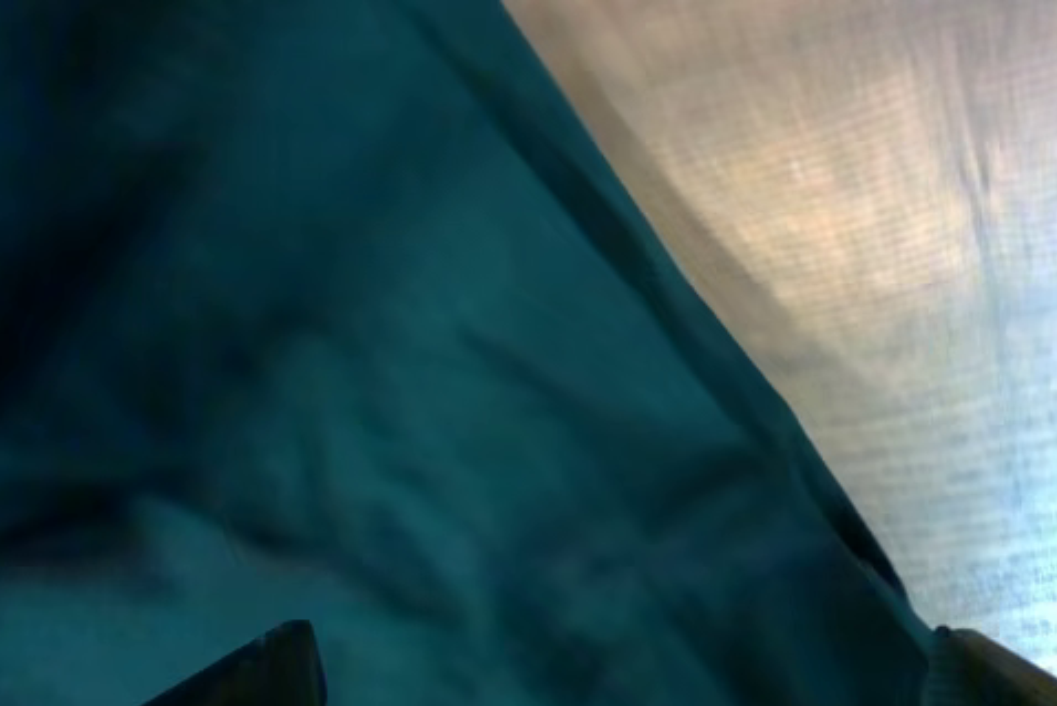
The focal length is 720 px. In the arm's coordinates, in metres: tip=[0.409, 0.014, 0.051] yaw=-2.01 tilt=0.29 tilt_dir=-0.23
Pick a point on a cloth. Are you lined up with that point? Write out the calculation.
Cloth: at (352, 395)
Spot straight below the gripper: (657, 515)
Error right in the image: about -0.070 m
Error up in the image: about 0.026 m
Image right, in the arm's axes = (cos(yaw), sin(yaw)) = (cos(-2.01), sin(-2.01)) = (-0.425, -0.905)
Image up, in the arm's axes = (-sin(yaw), cos(yaw)) = (0.905, -0.425)
Move = error right * image right + error up * image up = -0.070 * (-0.425, -0.905) + 0.026 * (0.905, -0.425) = (0.053, 0.052) m
New position = tip + move = (0.409, 0.014) + (0.053, 0.052) = (0.462, 0.066) m
Length of the move = sqrt(0.053^2 + 0.052^2) = 0.074 m
Lined up (within 0.02 m)? 0.074 >= 0.02, so no
